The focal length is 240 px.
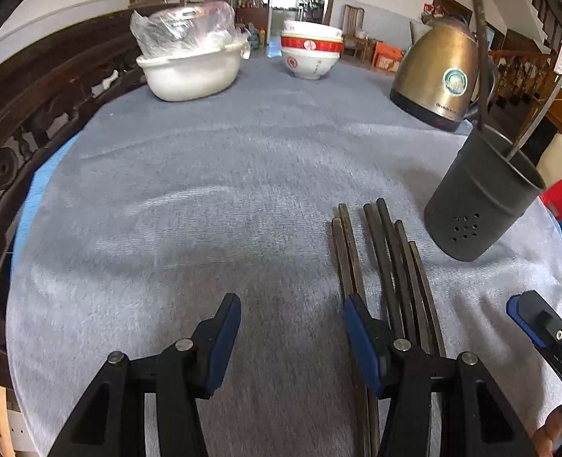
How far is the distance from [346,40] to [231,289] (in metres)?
4.570

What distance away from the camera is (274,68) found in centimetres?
43.6

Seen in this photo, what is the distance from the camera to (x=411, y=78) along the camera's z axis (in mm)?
314

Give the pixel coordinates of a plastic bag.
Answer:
(181, 32)

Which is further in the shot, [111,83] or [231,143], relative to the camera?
[111,83]

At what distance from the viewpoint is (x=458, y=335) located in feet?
0.419

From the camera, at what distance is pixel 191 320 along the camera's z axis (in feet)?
0.424

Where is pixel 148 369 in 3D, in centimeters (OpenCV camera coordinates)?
(-4.9, 5.0, 6.6)

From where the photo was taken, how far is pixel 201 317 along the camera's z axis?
13.1 centimetres

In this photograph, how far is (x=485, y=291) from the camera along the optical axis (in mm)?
149

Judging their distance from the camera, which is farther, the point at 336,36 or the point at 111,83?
the point at 111,83

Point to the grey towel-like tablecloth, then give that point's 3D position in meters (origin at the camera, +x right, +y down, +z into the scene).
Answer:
(213, 204), at (-0.054, -0.019, 0.186)

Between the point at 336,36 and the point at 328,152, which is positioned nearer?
the point at 328,152

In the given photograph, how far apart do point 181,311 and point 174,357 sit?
2.66 inches

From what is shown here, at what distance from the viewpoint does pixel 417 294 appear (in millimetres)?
141

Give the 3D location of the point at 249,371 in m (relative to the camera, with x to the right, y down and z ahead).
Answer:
(-0.018, 0.078, 0.115)

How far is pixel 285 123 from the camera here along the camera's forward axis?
0.273 meters

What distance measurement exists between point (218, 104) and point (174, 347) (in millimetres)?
320

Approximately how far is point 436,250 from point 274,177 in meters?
0.156

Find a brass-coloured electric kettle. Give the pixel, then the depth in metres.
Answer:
(440, 78), 0.272 metres
